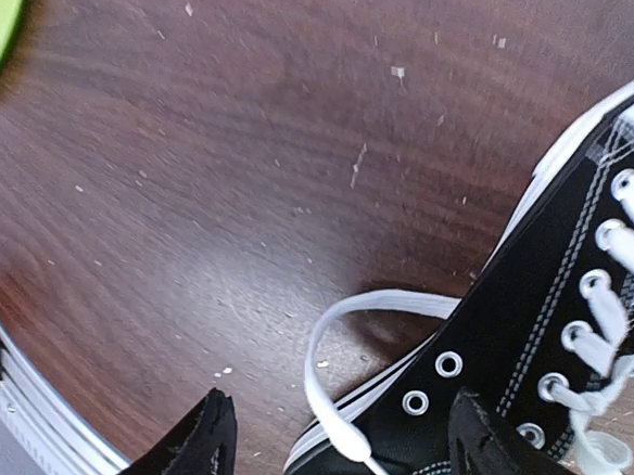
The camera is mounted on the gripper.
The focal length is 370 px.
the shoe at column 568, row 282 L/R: right
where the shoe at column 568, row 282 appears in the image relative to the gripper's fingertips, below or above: above
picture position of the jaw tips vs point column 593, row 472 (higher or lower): higher
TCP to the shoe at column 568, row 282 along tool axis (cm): 1.9
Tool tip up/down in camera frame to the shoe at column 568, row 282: up
